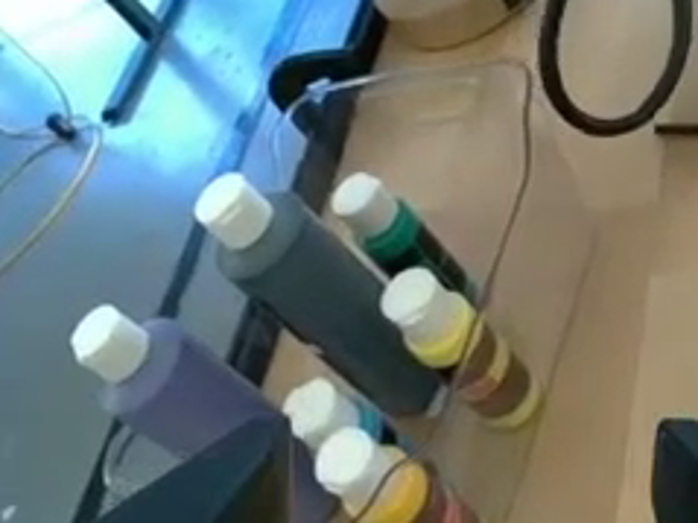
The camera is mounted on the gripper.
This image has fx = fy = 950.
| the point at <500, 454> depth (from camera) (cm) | 46 |
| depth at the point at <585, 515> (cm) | 41 |
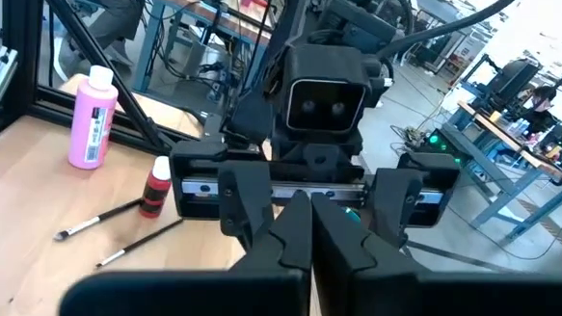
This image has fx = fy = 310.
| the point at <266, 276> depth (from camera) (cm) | 3 |
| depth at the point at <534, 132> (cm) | 291 |
